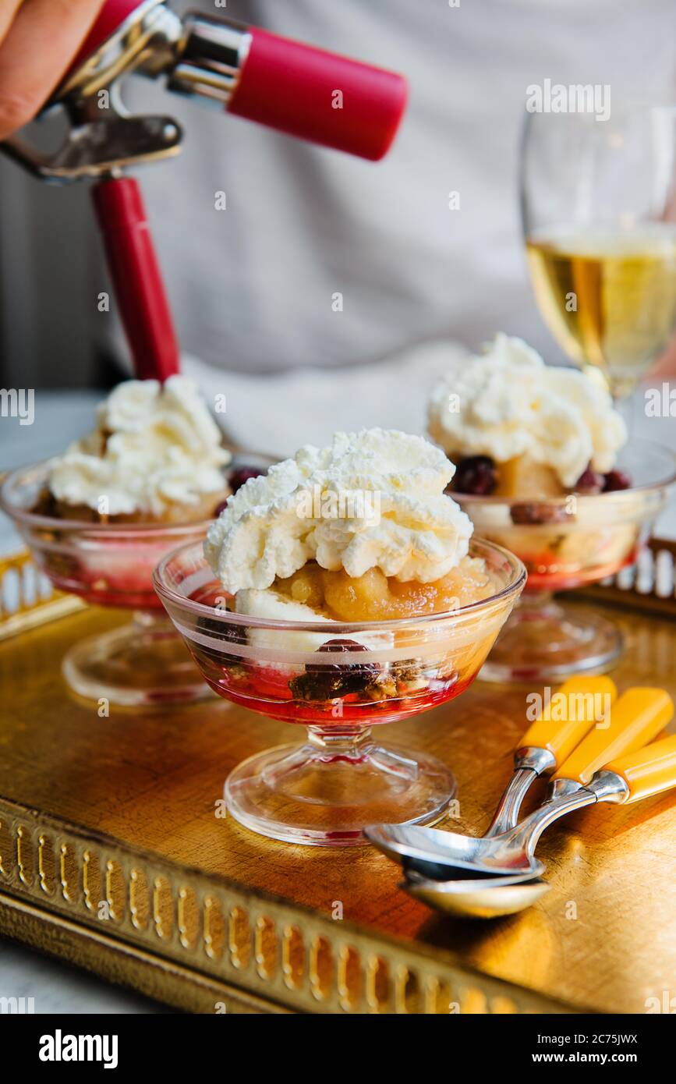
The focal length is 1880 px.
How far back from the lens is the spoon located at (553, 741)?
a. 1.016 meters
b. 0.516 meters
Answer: b
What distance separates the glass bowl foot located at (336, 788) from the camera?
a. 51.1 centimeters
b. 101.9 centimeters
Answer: a
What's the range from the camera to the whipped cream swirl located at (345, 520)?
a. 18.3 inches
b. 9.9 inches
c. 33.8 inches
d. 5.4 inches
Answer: a
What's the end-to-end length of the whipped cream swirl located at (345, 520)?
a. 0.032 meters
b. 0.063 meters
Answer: b
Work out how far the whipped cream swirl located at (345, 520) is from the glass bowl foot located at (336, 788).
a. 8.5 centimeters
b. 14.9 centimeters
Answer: a
